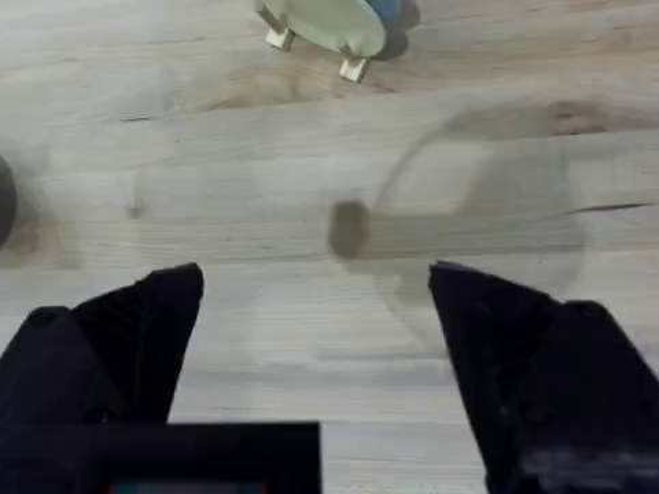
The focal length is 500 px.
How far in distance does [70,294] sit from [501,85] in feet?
1.429

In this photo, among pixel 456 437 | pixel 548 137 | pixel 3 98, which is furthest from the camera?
pixel 3 98

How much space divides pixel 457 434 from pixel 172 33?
43.0cm

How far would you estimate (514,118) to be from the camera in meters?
0.400

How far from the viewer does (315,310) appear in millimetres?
446

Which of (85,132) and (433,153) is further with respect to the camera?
(85,132)

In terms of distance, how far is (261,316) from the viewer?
1.494 ft

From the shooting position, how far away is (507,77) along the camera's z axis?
39.7cm

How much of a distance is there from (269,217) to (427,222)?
0.447 ft

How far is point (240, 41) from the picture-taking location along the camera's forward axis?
0.427m

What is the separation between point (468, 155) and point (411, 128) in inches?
2.03

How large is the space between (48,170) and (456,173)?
37.8 centimetres

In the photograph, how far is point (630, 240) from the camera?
39.8 cm

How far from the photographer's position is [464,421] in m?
0.437

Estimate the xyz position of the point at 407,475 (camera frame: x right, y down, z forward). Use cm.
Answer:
(6.8, 20.3, 45.1)

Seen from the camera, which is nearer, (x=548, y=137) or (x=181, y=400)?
(x=548, y=137)

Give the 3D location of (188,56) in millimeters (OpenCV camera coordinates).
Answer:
(-124, -168, 436)

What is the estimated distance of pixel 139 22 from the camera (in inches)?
17.31

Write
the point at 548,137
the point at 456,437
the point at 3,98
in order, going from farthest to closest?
the point at 3,98
the point at 456,437
the point at 548,137

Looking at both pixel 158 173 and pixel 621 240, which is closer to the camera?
pixel 621 240

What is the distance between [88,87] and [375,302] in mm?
329

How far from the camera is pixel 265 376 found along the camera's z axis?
1.517 feet

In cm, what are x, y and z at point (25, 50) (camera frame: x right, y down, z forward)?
(-28.7, -18.6, 46.1)
